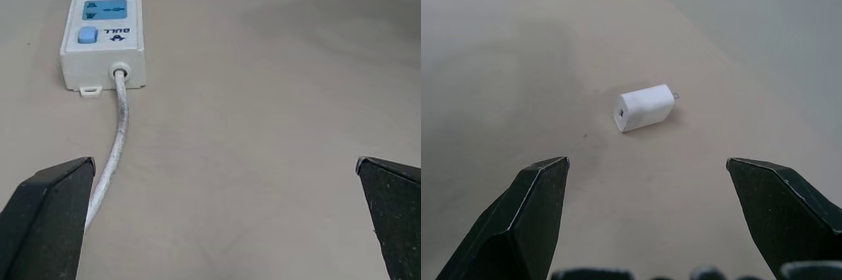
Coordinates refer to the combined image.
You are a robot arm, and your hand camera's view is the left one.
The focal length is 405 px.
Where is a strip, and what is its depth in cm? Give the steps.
Location: (104, 7)
Opposite edges: (66, 29), (142, 25)
Apparent span = √((142 − 66)² + (29 − 25)²) = 76 px
Physical span ≈ 5.2 cm
Distance = focal length × physical span ÷ apparent span = 405 × 5.2 ÷ 76 = 27.7 cm
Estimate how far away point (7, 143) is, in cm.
23.9
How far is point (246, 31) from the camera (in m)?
0.342
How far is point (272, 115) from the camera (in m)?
0.264
